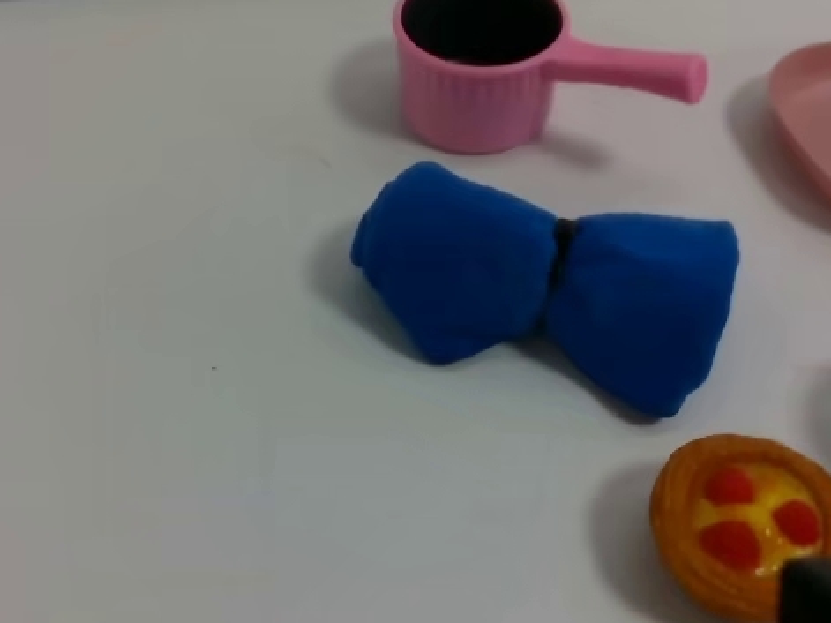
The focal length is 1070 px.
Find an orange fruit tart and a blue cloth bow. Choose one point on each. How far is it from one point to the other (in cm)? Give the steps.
Orange fruit tart: pixel (754, 525), depth ~ 38.7 cm
Blue cloth bow: pixel (551, 283), depth ~ 45.8 cm
Offset across the image ~ 11.0 cm
Depth offset = 45.8 - 38.7 = 7.1 cm
Straight-line distance = sqrt(offset across the image**2 + depth offset**2) = sqrt(11.0**2 + 7.1**2) = 13.1 cm
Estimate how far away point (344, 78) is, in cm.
63.3
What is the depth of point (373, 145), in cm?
59.2
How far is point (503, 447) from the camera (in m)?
0.46
